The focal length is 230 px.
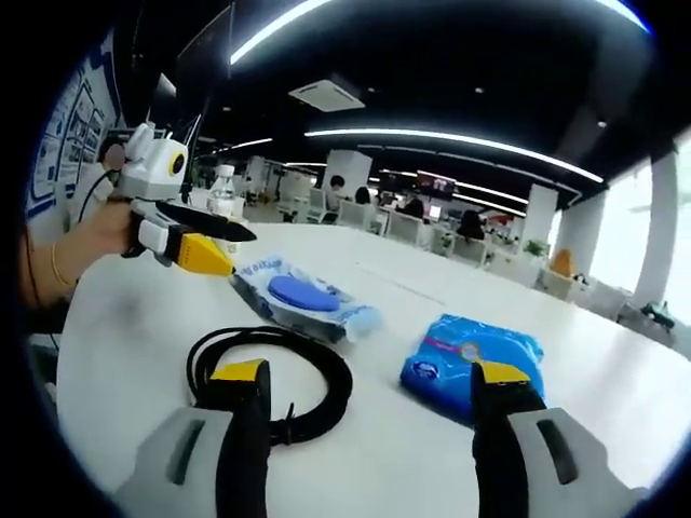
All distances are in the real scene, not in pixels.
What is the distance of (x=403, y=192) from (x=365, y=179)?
60.10 inches

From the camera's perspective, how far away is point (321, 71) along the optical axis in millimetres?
2567

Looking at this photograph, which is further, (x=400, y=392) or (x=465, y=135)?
(x=465, y=135)

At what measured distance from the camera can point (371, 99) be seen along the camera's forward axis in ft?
10.880

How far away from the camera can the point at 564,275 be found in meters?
2.316

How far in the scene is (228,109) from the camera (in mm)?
3610

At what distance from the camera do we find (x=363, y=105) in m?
3.381

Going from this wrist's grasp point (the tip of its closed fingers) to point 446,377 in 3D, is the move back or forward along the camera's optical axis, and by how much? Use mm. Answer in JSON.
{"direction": "forward", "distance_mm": 39}

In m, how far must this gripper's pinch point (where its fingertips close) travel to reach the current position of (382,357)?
0.117

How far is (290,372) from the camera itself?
17.9cm

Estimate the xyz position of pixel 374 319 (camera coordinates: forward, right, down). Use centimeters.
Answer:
(28.7, 0.9, 7.3)

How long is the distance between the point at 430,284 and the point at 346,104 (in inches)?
161.58

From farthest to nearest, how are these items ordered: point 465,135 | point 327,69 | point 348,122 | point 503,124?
point 348,122 > point 465,135 > point 503,124 > point 327,69

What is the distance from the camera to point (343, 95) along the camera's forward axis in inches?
120.81

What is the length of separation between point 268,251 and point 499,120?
3968mm

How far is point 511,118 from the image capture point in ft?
8.192

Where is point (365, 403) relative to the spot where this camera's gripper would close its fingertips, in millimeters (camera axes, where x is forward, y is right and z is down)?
(38, -13, 61)

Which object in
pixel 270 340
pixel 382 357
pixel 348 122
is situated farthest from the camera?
pixel 348 122

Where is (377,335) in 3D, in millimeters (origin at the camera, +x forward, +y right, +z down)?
(278, 13, 91)

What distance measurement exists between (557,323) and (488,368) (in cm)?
58.7

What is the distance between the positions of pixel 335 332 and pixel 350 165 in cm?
547.2

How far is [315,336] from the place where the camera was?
9.29 inches

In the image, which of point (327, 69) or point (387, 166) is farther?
point (387, 166)

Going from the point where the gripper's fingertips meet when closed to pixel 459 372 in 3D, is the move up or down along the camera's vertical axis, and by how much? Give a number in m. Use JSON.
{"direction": "down", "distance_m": 0.037}

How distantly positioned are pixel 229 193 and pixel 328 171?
5302 mm

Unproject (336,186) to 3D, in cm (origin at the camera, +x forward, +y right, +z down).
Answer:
(385.1, -53.7, -134.5)

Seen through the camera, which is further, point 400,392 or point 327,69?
point 327,69
